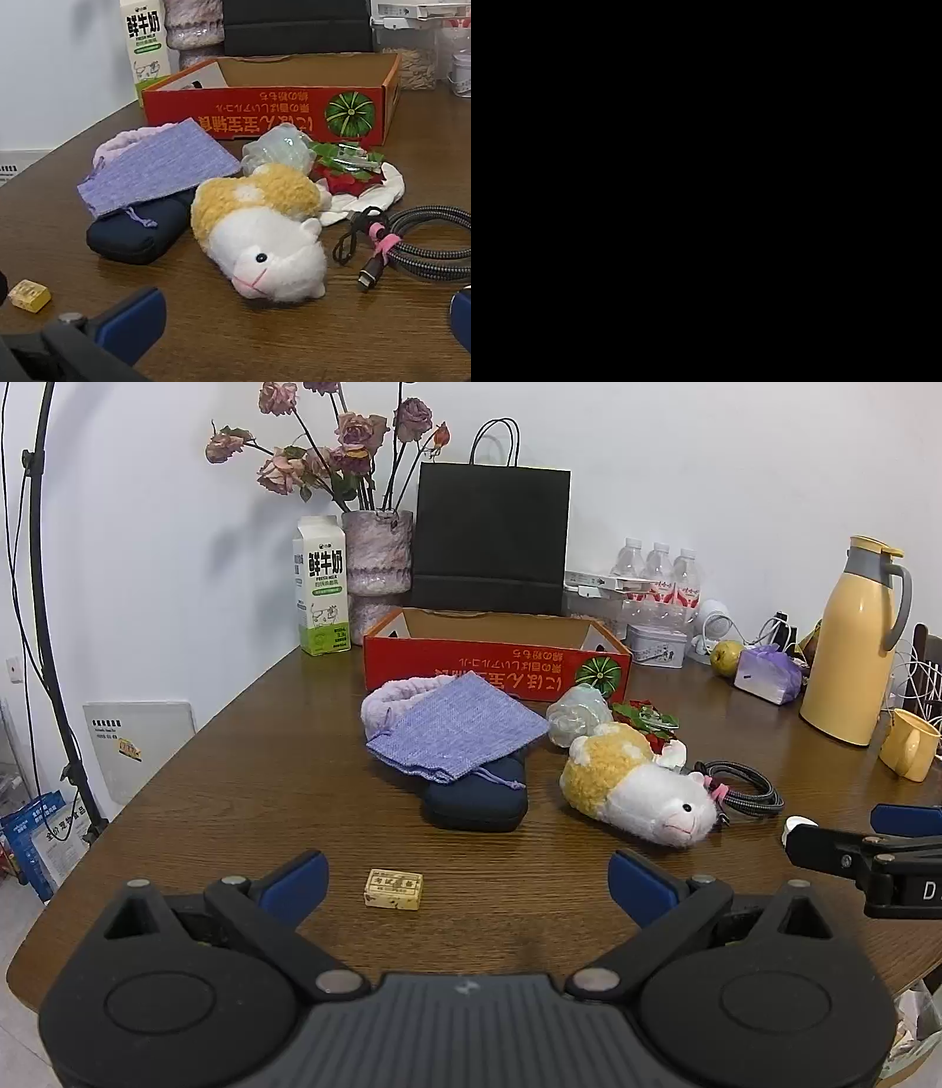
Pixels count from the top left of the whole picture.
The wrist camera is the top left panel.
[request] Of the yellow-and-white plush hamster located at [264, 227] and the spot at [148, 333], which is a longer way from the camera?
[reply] yellow-and-white plush hamster located at [264, 227]
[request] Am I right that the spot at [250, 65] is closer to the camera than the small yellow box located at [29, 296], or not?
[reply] No
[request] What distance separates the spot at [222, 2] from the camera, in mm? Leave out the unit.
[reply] 738
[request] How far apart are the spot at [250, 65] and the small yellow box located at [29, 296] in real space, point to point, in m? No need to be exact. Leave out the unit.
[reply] 0.56
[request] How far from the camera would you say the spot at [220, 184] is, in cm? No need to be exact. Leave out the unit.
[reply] 31
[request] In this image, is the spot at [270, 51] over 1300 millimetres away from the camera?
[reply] No
